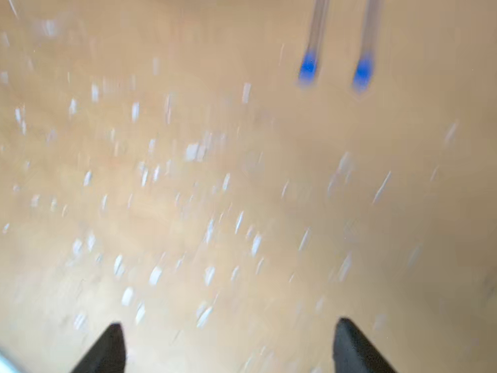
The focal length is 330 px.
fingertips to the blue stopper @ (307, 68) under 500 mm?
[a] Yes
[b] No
[a] Yes
